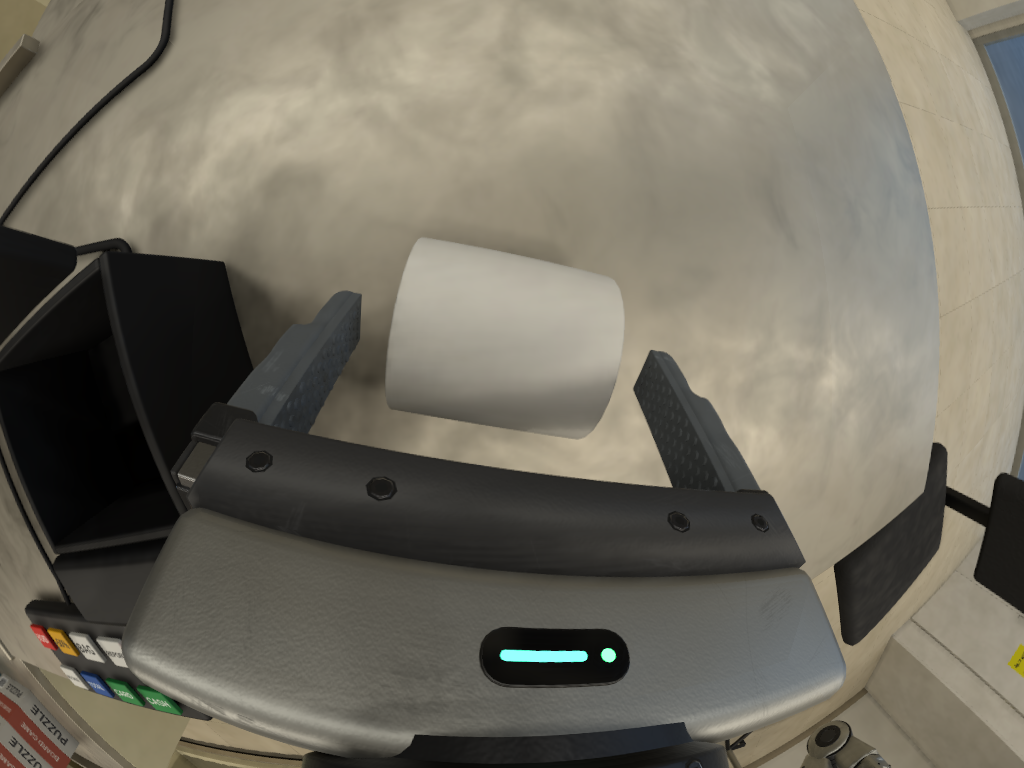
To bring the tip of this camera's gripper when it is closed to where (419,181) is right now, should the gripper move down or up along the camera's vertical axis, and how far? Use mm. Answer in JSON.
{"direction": "up", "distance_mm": 86}

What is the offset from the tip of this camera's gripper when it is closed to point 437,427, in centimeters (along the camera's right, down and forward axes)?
(-3.7, 3.8, 5.8)

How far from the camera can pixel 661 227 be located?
0.659ft

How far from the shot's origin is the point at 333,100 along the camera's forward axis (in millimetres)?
167

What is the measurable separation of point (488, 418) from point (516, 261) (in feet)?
0.196

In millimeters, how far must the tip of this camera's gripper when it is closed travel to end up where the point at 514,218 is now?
79

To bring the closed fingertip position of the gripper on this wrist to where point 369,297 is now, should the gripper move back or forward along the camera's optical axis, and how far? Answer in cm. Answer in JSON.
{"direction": "forward", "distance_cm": 4.1}

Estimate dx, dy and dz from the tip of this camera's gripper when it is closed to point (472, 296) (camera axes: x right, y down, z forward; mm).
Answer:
(-11, -14, -19)

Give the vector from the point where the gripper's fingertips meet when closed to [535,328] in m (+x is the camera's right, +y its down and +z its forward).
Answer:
(0.010, -0.003, -0.017)

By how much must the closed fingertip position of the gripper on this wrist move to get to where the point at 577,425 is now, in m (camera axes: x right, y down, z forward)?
(0.027, 0.031, 0.001)

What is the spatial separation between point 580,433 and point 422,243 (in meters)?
0.095

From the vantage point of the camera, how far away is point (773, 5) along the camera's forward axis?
0.559 feet

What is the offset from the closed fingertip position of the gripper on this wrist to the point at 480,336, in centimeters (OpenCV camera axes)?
(-0.8, 0.0, -1.9)

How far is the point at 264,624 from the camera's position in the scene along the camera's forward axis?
36mm

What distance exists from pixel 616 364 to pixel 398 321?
0.249 feet

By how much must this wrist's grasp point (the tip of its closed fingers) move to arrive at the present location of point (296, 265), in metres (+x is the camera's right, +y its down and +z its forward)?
(-0.109, -0.046, 0.033)

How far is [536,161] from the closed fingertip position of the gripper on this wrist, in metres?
0.105

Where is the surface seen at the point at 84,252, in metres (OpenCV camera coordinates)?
(-0.284, -0.087, 0.153)

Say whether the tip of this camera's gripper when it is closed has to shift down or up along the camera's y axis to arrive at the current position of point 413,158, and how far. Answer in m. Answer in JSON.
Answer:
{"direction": "up", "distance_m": 0.098}

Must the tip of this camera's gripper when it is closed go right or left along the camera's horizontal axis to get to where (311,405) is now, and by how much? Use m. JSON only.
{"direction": "left", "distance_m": 0.053}
